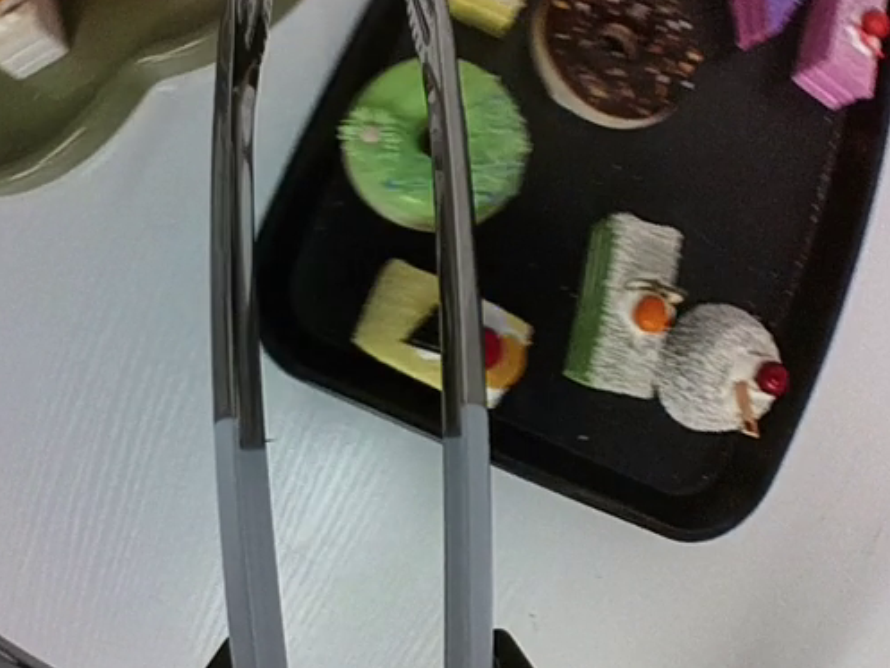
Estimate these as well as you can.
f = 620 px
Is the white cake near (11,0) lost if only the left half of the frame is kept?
no

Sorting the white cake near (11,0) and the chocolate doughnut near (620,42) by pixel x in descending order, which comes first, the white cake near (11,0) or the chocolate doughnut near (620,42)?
the chocolate doughnut

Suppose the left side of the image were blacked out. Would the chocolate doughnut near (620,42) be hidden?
no

